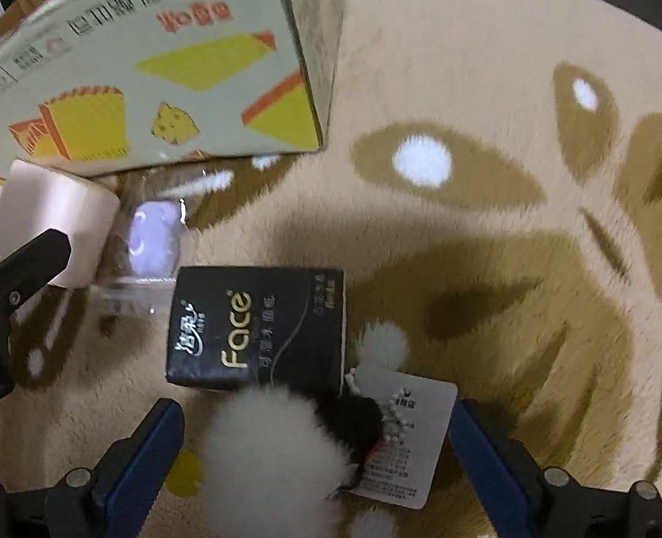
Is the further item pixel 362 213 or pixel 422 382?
pixel 362 213

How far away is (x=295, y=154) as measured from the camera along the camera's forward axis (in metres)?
0.167

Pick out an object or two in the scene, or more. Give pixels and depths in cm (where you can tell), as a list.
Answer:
- paper tag (407,442): 12.1 cm
- white fluffy pompom (278,471)
- black tissue pack (255,326): 12.0 cm

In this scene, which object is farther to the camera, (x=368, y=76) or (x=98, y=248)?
(x=368, y=76)

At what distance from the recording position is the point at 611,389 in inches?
4.50

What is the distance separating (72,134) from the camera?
0.138 m

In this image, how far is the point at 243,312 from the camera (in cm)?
12.2

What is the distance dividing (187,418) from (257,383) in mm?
48

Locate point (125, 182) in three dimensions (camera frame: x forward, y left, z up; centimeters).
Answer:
(18.0, 11.7, 5.3)

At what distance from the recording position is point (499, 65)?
174 mm

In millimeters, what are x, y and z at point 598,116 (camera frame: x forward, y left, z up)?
(154, -156, 94)

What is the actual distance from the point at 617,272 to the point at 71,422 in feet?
0.935

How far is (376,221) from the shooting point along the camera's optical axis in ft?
0.495

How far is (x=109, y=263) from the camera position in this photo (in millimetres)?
166

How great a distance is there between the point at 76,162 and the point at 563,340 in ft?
0.854

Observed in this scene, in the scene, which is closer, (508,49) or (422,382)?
(422,382)

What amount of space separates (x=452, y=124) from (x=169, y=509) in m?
0.227

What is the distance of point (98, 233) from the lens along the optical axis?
0.148 metres
